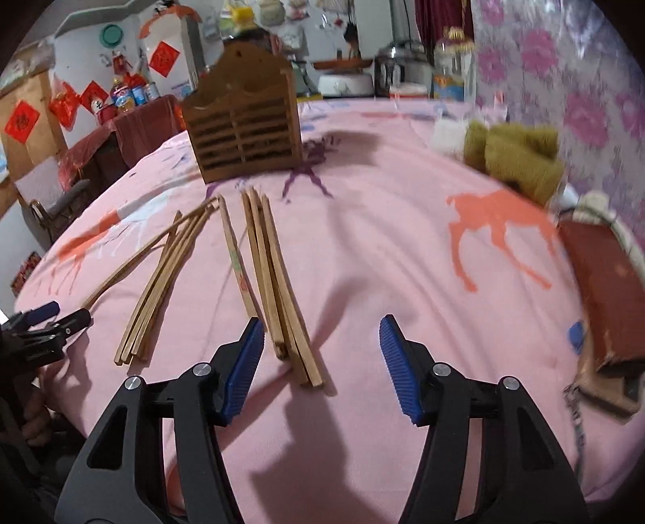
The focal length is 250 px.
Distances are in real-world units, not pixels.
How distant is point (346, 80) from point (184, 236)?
0.838 m

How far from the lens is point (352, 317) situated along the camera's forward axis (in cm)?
14.4

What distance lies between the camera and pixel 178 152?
512 mm

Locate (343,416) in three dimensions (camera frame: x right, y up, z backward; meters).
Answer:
(0.010, -0.078, -0.104)

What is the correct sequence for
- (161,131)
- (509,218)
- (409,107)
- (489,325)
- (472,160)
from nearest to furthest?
1. (489,325)
2. (509,218)
3. (472,160)
4. (409,107)
5. (161,131)

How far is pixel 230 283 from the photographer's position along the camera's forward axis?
0.177 m

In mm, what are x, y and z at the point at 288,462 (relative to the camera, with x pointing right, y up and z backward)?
(-17, -97, -87)

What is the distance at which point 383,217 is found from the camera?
20.8 cm

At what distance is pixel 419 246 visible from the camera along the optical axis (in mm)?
178

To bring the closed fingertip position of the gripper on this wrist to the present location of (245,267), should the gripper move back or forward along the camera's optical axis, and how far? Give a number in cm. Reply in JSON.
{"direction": "forward", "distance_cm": 5.8}

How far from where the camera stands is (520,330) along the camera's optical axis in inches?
4.51

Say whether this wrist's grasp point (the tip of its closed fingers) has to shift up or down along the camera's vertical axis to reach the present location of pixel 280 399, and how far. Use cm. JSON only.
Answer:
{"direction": "down", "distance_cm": 3.7}

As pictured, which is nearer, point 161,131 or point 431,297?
point 431,297

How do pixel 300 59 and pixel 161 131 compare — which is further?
pixel 300 59

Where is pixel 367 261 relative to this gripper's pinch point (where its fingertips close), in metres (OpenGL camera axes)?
(0.030, 0.034, -0.043)

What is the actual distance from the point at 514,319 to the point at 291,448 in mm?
151

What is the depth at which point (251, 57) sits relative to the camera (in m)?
0.244

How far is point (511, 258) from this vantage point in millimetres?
156

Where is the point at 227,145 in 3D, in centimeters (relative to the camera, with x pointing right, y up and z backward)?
(-12.4, 14.7, -28.2)

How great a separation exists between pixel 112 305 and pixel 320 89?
0.950 m

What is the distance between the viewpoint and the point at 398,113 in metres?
0.506

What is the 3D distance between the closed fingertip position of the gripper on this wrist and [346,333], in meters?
0.017

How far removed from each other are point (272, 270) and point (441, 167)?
228 mm

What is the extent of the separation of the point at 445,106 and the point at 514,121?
0.195 meters

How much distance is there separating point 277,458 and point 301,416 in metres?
0.027

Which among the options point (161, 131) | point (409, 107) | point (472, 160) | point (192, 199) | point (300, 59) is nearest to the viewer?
point (472, 160)

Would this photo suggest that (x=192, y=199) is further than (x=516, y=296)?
Yes
